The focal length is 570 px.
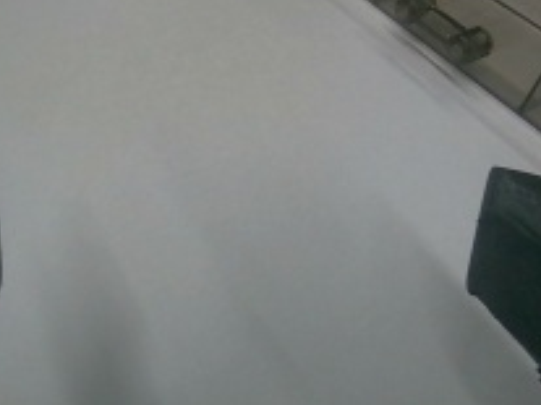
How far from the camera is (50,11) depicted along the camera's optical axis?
0.215m

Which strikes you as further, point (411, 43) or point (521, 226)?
point (411, 43)

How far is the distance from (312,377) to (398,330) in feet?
0.085

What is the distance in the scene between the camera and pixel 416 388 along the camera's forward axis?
14.4 cm

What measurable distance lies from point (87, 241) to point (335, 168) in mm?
79

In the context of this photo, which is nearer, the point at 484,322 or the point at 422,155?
the point at 484,322

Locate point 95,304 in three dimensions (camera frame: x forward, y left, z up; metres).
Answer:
(0.146, 0.046, -0.027)

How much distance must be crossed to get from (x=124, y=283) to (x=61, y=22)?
0.393ft

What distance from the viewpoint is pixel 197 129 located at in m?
0.185

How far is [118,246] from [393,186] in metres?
0.084

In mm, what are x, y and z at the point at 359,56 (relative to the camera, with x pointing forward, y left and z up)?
(215, -32, 54)

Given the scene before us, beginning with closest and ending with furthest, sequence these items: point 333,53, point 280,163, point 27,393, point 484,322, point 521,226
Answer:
point 521,226
point 27,393
point 484,322
point 280,163
point 333,53

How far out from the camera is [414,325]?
154mm

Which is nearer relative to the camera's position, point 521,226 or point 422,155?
point 521,226

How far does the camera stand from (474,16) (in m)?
0.197

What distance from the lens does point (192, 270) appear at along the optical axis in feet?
0.509

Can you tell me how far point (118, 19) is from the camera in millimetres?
215

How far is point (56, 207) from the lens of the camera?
0.530ft

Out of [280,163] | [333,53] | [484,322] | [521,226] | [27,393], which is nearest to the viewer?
[521,226]

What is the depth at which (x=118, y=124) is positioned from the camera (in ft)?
0.600

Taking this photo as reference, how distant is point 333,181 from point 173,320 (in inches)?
2.58

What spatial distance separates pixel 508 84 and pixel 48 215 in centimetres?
15.6

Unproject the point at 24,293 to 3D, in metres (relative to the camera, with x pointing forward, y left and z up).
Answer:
(0.145, 0.065, -0.025)
